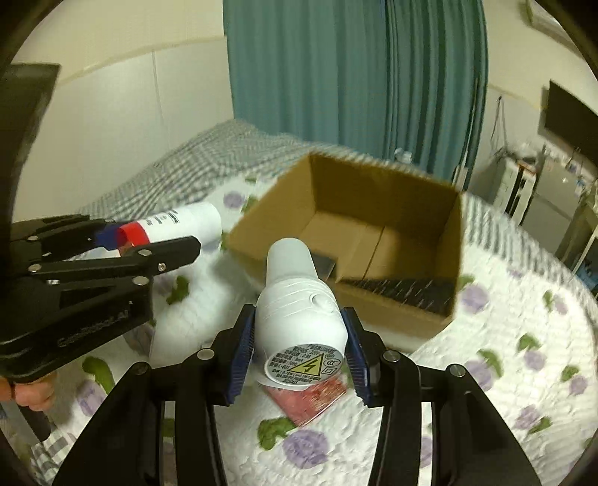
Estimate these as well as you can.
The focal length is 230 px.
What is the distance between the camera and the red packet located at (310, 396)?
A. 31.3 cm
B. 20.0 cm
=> B.
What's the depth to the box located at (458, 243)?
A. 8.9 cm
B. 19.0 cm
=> B.
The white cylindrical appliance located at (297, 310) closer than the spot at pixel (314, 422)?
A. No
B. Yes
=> B.
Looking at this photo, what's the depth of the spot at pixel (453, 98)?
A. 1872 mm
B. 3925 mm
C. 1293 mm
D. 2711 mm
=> C.
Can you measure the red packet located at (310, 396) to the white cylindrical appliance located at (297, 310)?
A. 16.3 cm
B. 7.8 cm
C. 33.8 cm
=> A.
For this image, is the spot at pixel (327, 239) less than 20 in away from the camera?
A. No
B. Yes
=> B.
